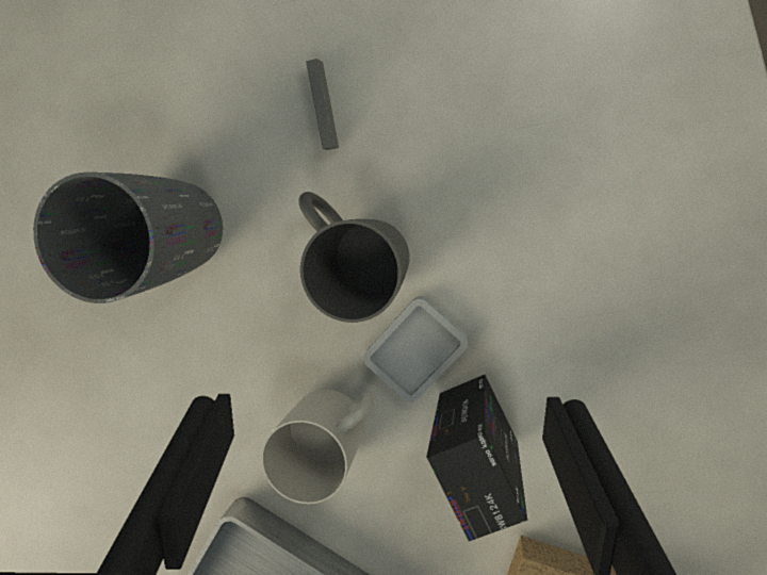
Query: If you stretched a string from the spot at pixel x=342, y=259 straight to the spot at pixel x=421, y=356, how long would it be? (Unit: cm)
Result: 11.1 centimeters
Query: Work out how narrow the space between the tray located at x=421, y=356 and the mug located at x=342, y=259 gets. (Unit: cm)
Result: 1.7 centimeters
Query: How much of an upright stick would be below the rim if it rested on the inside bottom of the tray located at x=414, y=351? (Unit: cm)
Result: 0.9 centimeters
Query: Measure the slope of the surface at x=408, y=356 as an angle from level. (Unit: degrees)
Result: 0°
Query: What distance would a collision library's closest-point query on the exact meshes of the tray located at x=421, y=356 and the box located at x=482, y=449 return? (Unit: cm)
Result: 1.2 centimeters
